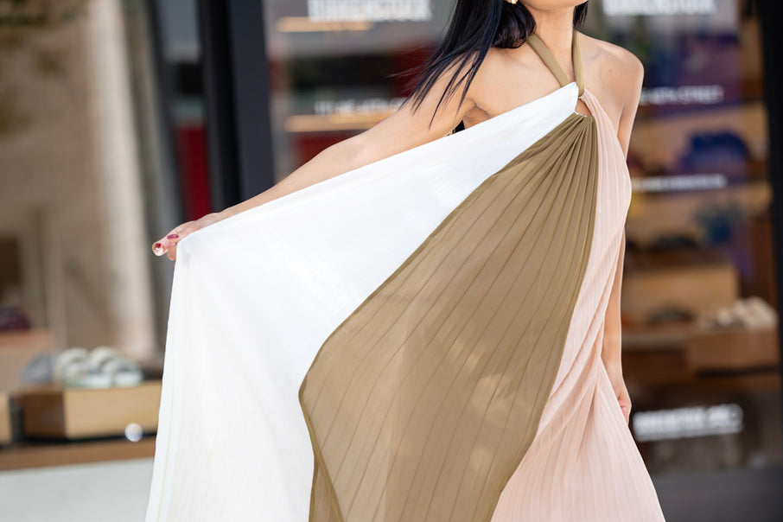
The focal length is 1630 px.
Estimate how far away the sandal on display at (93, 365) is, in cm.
631.2
